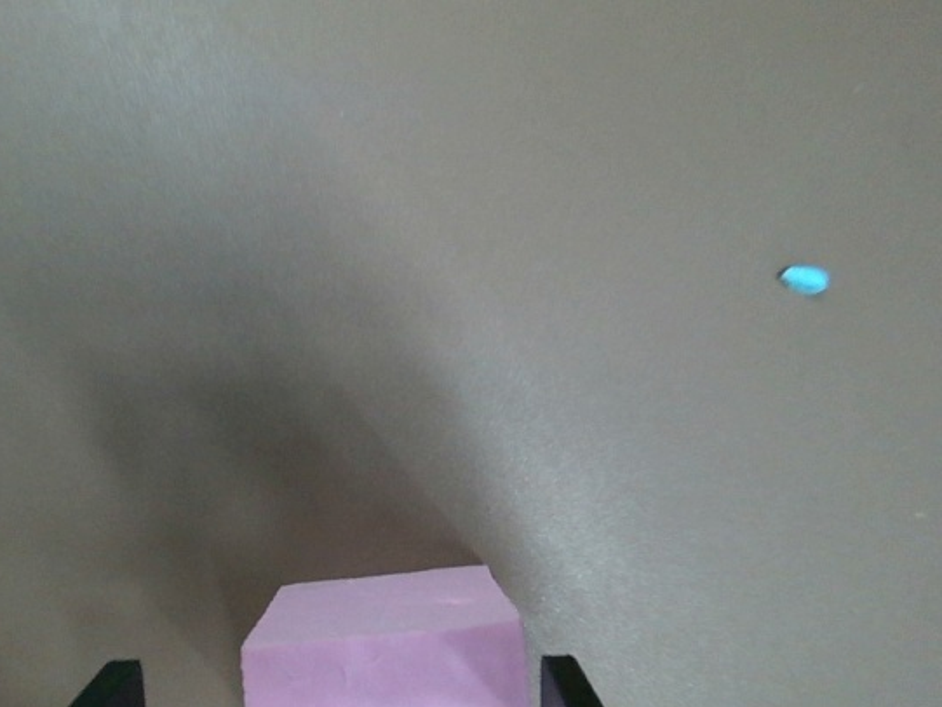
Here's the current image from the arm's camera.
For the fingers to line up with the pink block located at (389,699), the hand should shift 1.1 cm to the right.
